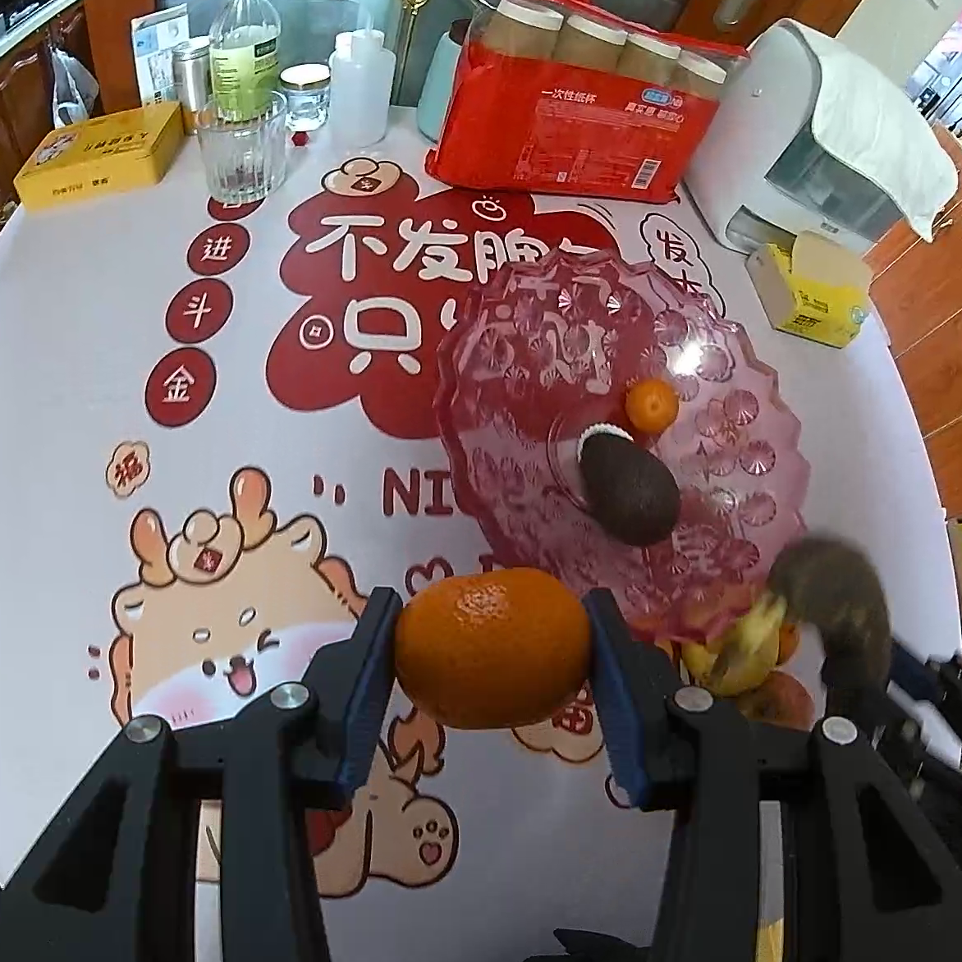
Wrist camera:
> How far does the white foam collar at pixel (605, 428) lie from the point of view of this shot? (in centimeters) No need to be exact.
Approx. 34 centimeters.
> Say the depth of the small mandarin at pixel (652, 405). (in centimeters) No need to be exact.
Approx. 35 centimeters.
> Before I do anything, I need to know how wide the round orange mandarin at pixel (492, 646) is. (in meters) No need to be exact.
Approx. 0.04 meters.
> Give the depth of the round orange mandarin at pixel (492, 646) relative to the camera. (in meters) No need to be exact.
Approx. 0.09 meters.
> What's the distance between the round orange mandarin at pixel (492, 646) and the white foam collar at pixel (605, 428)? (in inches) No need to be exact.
Approx. 11 inches.
